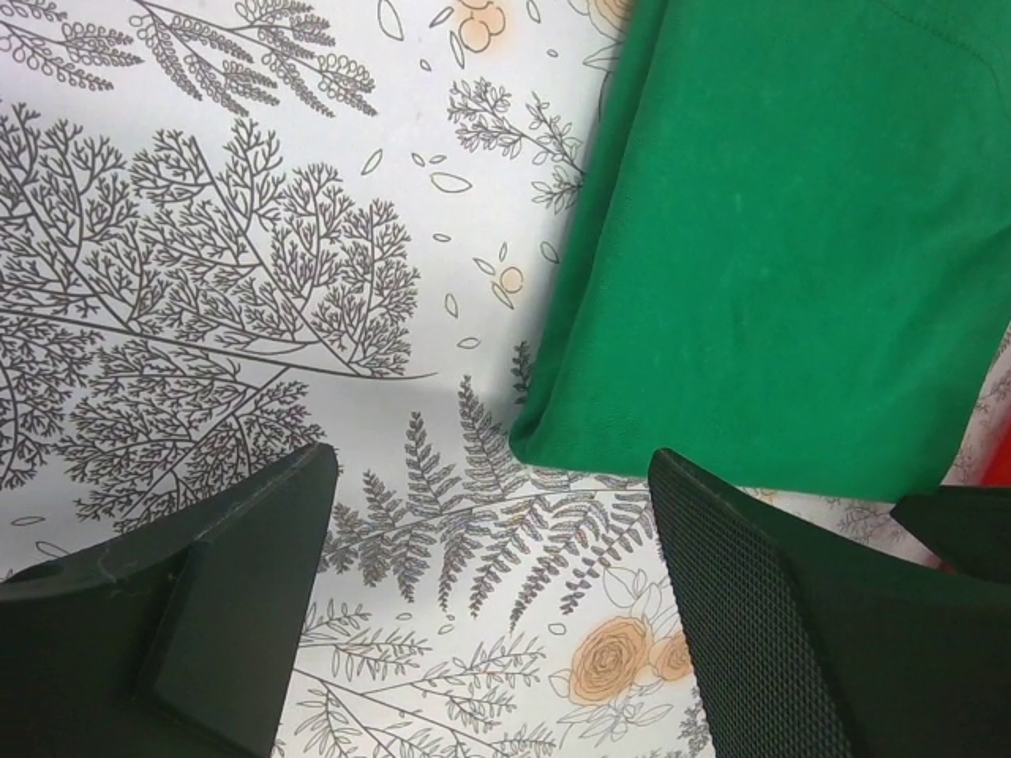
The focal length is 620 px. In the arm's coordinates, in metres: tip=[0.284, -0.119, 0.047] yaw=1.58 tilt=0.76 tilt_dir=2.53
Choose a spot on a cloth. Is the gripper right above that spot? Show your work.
Cloth: at (781, 308)
Spot straight below the gripper: (434, 420)
Error right in the image ≈ 0.115 m
Error up in the image ≈ 0.026 m
Image right, in the arm's axes = (cos(yaw), sin(yaw)) = (cos(1.58), sin(1.58)) = (-0.009, 1.000)
Image up, in the arm's axes = (-sin(yaw), cos(yaw)) = (-1.000, -0.009)
Move = error right × image right + error up × image up = 0.115 × (-0.009, 1.000) + 0.026 × (-1.000, -0.009) = (-0.027, 0.115) m
Goal = tip + move = (0.284, -0.119) + (-0.027, 0.115) = (0.257, -0.004) m
Length of the move = √((-0.027)² + 0.115²) = 0.118 m
Lined up (within 0.02 m)? 0.118 ≥ 0.02, so no
